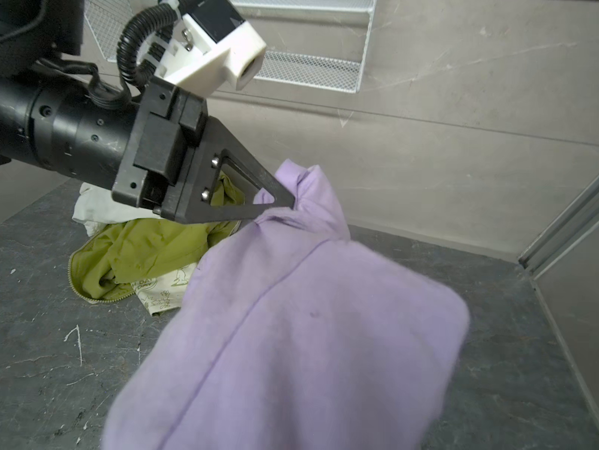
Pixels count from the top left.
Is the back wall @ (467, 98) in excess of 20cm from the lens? Yes.
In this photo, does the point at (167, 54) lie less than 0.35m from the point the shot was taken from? Yes.
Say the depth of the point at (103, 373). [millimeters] 343mm.
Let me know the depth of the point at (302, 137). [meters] 0.521m.
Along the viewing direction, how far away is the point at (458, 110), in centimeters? 42.7cm.
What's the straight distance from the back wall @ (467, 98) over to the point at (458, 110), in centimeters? 2.0cm.
